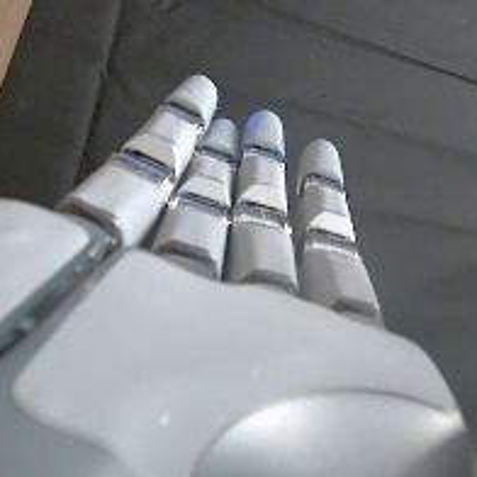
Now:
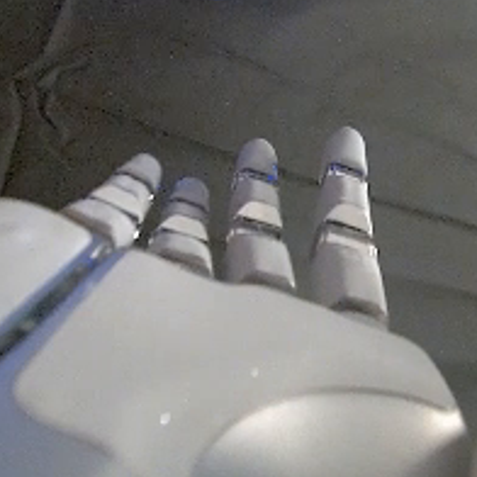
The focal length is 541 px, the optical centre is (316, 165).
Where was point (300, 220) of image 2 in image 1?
[390, 94]
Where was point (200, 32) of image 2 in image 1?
out of view
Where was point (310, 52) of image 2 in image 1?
out of view
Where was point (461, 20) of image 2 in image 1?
out of view
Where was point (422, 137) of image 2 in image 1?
out of view
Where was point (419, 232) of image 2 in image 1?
out of view
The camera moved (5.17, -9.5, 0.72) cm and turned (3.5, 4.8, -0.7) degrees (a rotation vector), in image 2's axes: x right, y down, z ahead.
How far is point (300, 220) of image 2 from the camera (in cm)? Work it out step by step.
Same point in image 1: (390, 94)
Lens distortion: small, but non-square pixels can throw off triangulation
Depth by eye ≈ 62.2 cm
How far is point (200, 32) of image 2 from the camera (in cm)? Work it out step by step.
Same point in image 1: out of view, so can't triangulate
Depth by eye ≈ 61.5 cm
